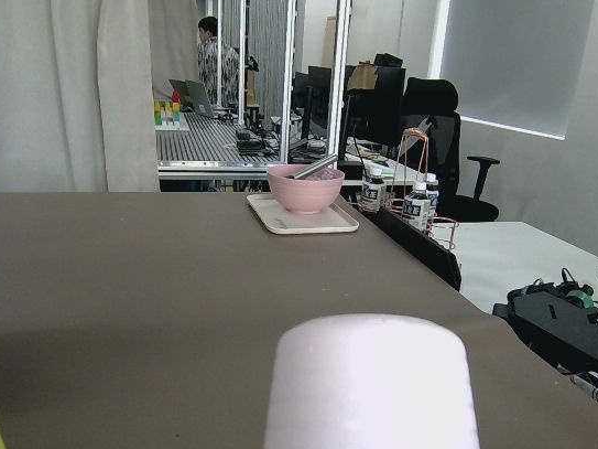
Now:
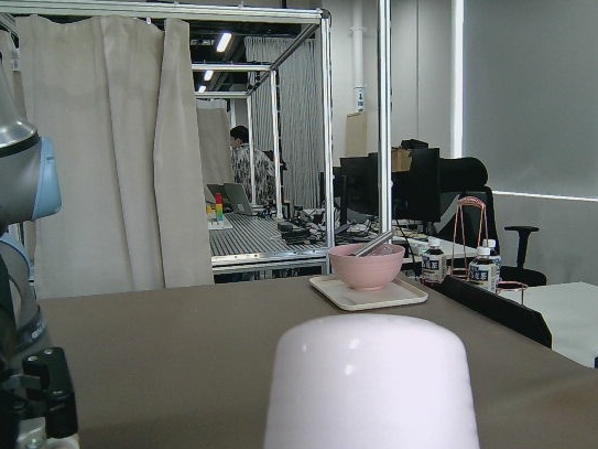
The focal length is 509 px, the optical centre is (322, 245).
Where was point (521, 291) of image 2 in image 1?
[451, 228]
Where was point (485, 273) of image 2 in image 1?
[417, 208]
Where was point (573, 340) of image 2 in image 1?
[490, 280]
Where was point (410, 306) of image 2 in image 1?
[340, 234]
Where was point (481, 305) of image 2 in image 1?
[406, 240]
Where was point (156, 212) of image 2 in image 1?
[100, 107]
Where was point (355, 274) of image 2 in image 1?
[291, 196]
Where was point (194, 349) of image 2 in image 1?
[108, 260]
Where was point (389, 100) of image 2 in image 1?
[348, 13]
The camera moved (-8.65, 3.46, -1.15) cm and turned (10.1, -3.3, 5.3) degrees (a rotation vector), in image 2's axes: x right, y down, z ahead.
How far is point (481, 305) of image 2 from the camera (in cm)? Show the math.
Same point in image 1: (406, 240)
Lens distortion: small
Without the rotation = (406, 240) rotated by (-10.1, 3.3, -5.3) degrees = (441, 321)
Shift in x = 441 - 481 = -40 px
Pixels from centre = 441 - 322 = 119 px
Depth = (focal length * move right - pixels from centre * move ahead) / shift = (509 * (-8.65) - 119 * (-1.15)) / (-40) = (-4402.85 - (-136.85)) / (-40) = -4266 / (-40) = 106.7 cm
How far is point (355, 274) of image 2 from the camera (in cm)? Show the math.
Same point in image 1: (291, 196)
Lens distortion: small
Without the rotation = (291, 196) rotated by (-10.1, 3.3, -5.3) degrees = (320, 288)
Shift in x = 320 - 355 = -35 px
Pixels from centre = 320 - 322 = -2 px
Depth = (focal length * move right - pixels from centre * move ahead) / shift = (509 * (-8.65) - (-2) * (-1.15)) / (-35) = (-4402.85 - 2.3) / (-35) = -4405.15 / (-35) = 125.9 cm
